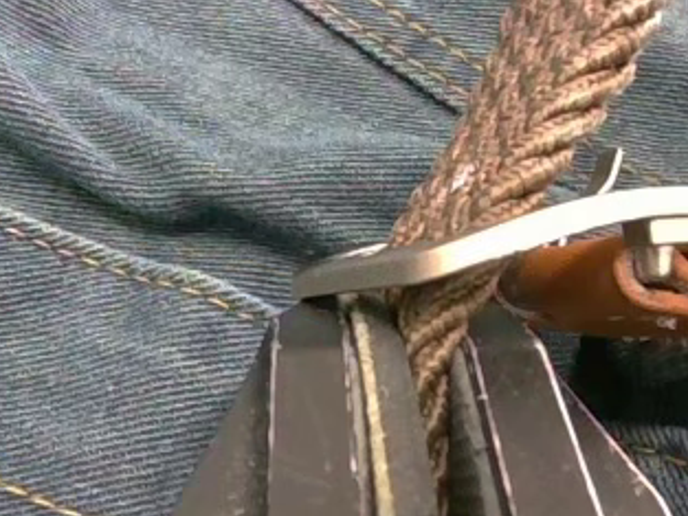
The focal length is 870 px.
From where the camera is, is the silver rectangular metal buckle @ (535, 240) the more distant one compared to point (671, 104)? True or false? False.
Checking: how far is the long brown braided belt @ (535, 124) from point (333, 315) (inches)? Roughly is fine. 1 in.
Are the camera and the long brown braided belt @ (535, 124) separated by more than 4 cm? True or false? True.
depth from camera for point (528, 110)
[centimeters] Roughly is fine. 7 cm.
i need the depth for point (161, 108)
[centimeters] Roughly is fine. 14 cm.
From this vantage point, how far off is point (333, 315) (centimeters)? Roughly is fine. 8 cm.
